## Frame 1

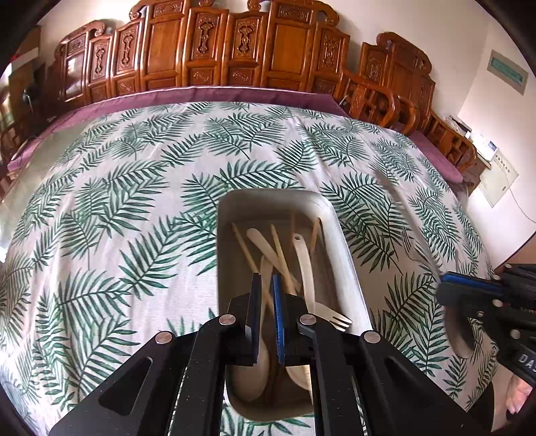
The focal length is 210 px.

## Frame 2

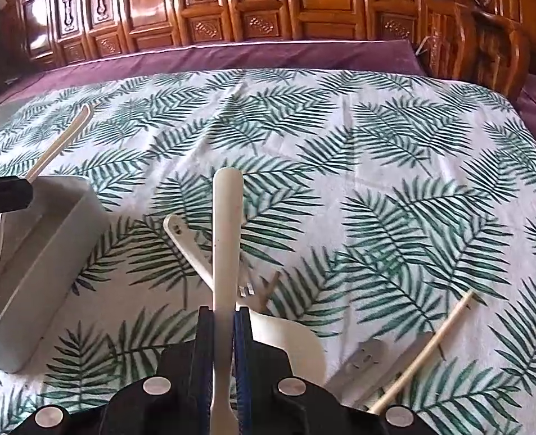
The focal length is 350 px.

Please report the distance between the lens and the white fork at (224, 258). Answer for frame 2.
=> Close to 5 inches.
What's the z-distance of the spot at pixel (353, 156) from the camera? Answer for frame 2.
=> About 15 inches.
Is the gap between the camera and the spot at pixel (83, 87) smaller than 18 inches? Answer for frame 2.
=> no
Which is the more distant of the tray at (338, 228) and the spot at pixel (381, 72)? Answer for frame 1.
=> Probably the spot at pixel (381, 72).
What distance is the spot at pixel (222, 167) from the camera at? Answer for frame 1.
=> Its depth is about 12 inches.
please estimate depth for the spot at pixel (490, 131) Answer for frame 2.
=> 17 inches from the camera.
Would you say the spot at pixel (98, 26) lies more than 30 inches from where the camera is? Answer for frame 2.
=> yes
